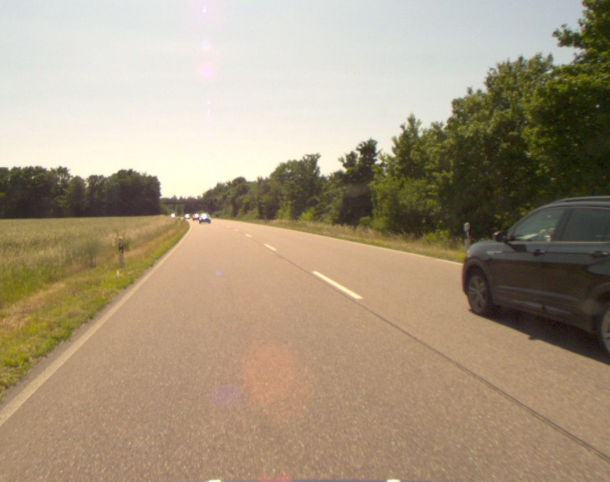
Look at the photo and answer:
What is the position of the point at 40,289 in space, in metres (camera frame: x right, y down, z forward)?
(-6.41, 1.18, 11.90)

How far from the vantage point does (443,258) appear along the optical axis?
17.3m

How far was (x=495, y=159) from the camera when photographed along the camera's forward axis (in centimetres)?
2192

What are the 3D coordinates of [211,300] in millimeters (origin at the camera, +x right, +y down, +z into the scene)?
(-1865, 1136, 10017)

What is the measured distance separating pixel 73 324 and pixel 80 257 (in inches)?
414

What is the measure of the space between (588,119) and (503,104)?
8.86 m

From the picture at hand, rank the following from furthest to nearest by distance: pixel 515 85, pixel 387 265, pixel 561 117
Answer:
pixel 515 85
pixel 387 265
pixel 561 117

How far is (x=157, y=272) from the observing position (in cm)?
1465

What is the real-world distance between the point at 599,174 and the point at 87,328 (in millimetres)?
12954

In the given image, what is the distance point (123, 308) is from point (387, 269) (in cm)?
774

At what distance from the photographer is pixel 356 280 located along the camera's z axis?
41.5ft

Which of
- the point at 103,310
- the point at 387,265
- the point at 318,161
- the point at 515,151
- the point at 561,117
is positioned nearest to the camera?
the point at 103,310

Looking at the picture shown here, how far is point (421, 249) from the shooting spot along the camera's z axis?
2017cm

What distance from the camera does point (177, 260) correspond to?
711 inches

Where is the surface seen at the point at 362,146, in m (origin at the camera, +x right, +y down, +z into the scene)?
(4.16, -7.54, 43.06)

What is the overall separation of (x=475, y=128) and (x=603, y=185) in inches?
318

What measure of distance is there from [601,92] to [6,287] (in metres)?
13.9

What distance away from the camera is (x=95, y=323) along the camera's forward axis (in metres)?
7.69

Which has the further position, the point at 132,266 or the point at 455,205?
the point at 455,205

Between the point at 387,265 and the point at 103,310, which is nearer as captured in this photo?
the point at 103,310

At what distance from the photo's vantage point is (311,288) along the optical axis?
11.5 meters

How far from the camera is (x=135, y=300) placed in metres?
10.00
